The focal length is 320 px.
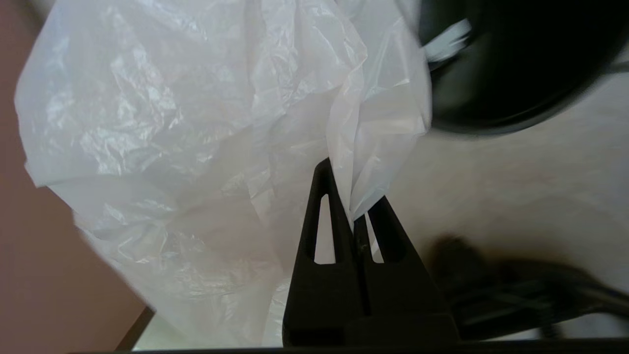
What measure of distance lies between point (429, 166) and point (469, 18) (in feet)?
0.84

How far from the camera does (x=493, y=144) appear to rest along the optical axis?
590mm

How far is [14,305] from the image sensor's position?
0.36 metres

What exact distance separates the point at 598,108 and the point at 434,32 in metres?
0.35

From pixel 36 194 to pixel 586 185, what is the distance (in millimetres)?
918

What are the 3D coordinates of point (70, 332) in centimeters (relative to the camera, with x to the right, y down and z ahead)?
(-30.4, 19.1, 40.1)

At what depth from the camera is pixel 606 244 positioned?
2.162 ft

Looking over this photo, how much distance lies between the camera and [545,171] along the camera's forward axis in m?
0.61

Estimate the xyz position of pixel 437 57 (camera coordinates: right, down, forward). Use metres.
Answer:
(0.186, -0.184, 0.480)

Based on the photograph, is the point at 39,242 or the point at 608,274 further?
the point at 608,274

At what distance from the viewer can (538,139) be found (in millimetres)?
586

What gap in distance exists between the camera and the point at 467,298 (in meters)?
0.51

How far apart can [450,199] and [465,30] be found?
312 mm

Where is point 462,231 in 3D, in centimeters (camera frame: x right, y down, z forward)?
(31.0, 10.5, 66.4)

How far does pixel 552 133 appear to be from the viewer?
58.2cm

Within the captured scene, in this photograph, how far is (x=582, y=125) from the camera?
0.57 m

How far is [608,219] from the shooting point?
25.43 inches

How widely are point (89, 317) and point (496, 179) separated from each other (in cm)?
70.7

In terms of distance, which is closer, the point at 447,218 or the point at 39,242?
the point at 39,242

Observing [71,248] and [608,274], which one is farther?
[608,274]

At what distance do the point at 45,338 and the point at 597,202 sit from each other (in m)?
0.93
